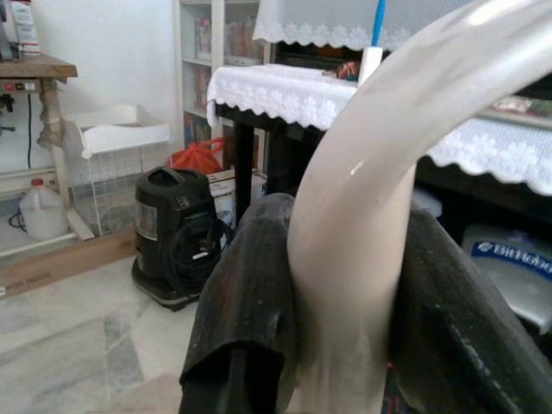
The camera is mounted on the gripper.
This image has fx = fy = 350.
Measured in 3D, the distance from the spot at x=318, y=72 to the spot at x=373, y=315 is 1.087 meters.
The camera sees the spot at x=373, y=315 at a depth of 0.063 meters.
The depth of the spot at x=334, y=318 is 0.064 meters.
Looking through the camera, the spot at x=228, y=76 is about 1.032 meters away.
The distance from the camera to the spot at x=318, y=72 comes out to 1.062 meters.
